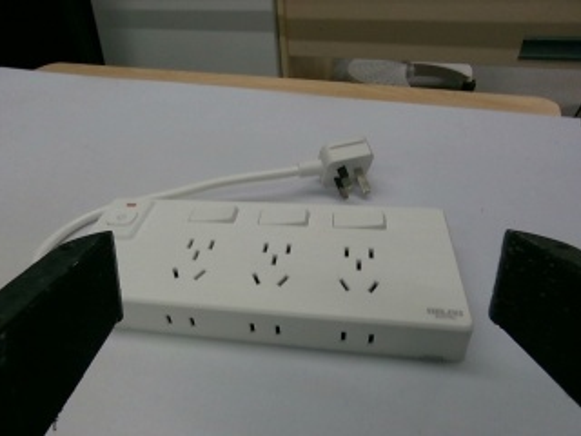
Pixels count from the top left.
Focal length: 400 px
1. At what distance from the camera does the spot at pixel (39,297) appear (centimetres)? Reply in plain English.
The depth at the spot at pixel (39,297) is 6.4 centimetres.
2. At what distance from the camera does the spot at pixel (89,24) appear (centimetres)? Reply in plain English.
The depth at the spot at pixel (89,24) is 144.8 centimetres.
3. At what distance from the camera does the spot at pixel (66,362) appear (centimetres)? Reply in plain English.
The depth at the spot at pixel (66,362) is 7.0 centimetres.
